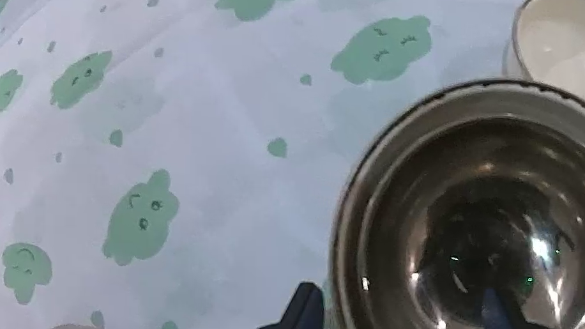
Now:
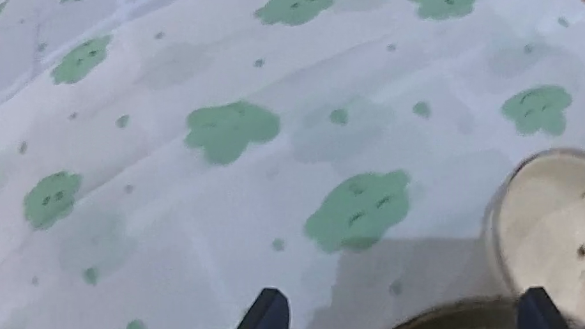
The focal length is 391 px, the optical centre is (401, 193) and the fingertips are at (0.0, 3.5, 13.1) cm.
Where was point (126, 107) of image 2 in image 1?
out of view
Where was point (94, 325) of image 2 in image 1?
[116, 184]
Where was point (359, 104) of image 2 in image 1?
out of view
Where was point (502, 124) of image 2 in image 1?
out of view
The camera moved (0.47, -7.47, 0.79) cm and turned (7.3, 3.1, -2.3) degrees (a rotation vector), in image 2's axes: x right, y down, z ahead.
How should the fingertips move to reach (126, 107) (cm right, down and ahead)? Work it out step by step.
Same point in image 1: out of view, so can't triangulate
Estimated depth ≈ 23.9 cm
Right of the camera ≈ -21.0 cm
Down from the camera ≈ -6.6 cm
Offset = (right, down, depth) - fingertips = (-21.0, -6.6, 23.9) - (0.0, 3.5, 13.1) = (-21.0, -10.1, 10.8) cm
Would closing now pinch that exact spot? no
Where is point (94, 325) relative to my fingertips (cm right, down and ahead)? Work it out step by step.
Same point in image 1: (116, 184)
Lens distortion: too large to triangulate
Estimated depth ≈ 18.7 cm
Right of the camera ≈ -20.1 cm
Down from the camera ≈ 8.6 cm
Offset = (right, down, depth) - fingertips = (-20.1, 8.6, 18.7) - (0.0, 3.5, 13.1) = (-20.1, 5.1, 5.6) cm
Would closing now pinch that exact spot? no
